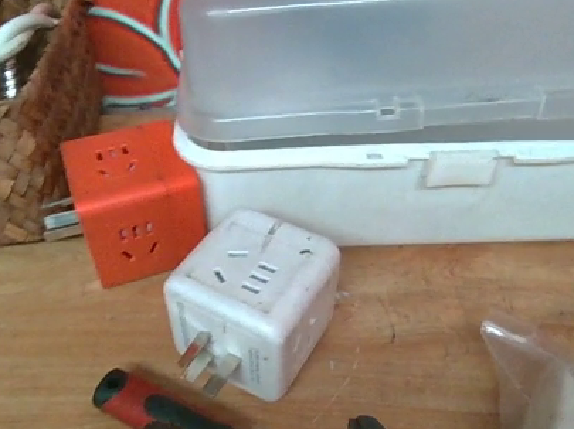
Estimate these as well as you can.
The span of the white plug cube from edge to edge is 7 cm.
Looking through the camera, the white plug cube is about 21 cm away.
